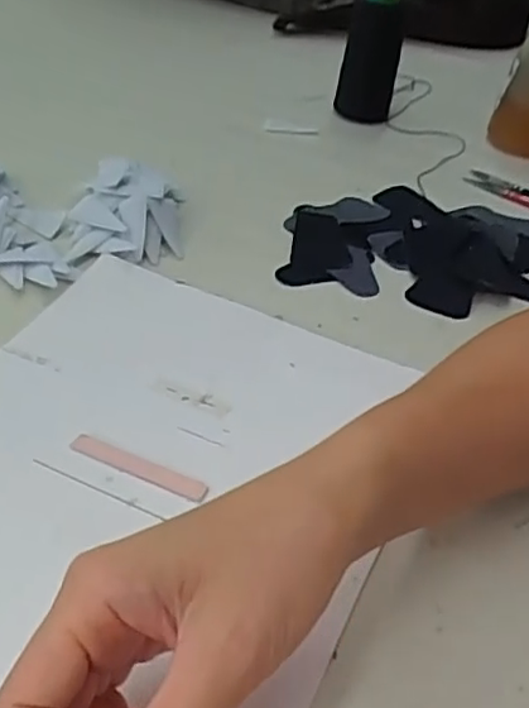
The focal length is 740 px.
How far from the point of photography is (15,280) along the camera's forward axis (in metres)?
0.463

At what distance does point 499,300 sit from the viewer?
1.658ft

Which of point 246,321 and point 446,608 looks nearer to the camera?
point 446,608

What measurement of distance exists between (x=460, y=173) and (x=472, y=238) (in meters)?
0.143

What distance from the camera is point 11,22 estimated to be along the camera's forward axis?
0.897 m

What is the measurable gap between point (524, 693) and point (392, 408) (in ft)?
0.410

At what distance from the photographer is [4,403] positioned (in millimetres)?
385

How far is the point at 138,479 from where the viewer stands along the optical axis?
35.8 cm

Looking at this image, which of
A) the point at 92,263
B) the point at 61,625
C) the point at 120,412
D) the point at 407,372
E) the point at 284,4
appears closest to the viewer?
the point at 61,625

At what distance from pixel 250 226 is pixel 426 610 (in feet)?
1.084

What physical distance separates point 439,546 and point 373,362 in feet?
0.404

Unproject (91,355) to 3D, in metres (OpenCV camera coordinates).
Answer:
(-0.099, 0.001, 0.418)

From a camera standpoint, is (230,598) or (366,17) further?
(366,17)

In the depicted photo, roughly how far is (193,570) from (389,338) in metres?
0.277

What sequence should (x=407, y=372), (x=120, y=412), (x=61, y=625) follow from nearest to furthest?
(x=61, y=625), (x=120, y=412), (x=407, y=372)

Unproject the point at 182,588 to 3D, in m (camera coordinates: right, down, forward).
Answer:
(-0.024, 0.070, 0.217)

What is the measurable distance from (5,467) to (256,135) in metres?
0.425

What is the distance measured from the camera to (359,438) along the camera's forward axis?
0.274 meters

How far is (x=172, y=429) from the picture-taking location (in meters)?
0.387

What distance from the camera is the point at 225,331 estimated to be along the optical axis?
1.442ft

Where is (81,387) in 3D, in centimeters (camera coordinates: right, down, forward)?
(-10.0, 1.8, 39.9)

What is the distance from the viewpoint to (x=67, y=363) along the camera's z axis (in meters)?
0.413

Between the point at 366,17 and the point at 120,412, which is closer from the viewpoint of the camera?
the point at 120,412
